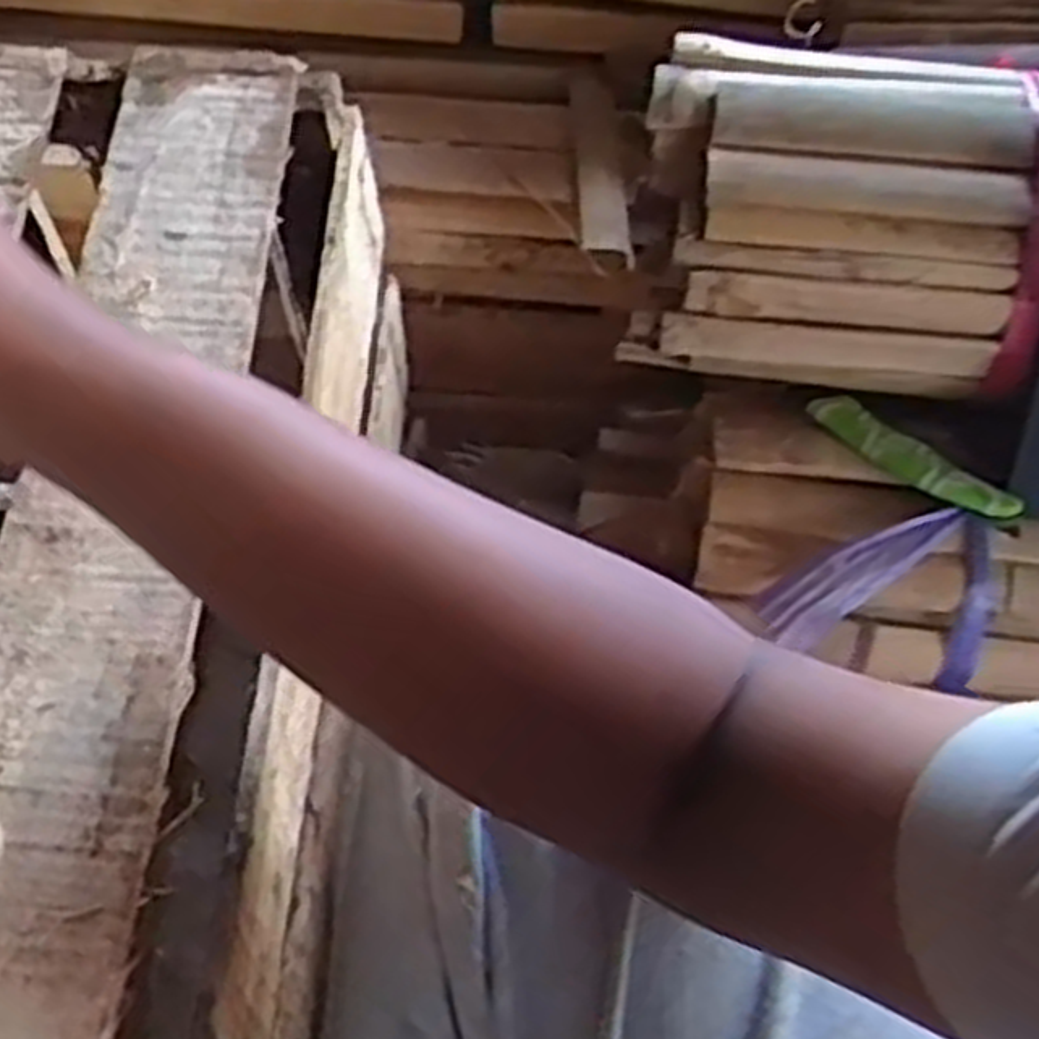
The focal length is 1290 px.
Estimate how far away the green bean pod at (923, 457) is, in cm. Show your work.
Edge pixels: (810, 401), (1012, 522)
True span ~ 10.5 cm
Span in pixels = sqrt((1012 - 810)**2 + (522 - 401)**2) = 235 px
Depth = focal length * true span / span in pixels = 1290 * 10.5 / 235 = 57.6 cm
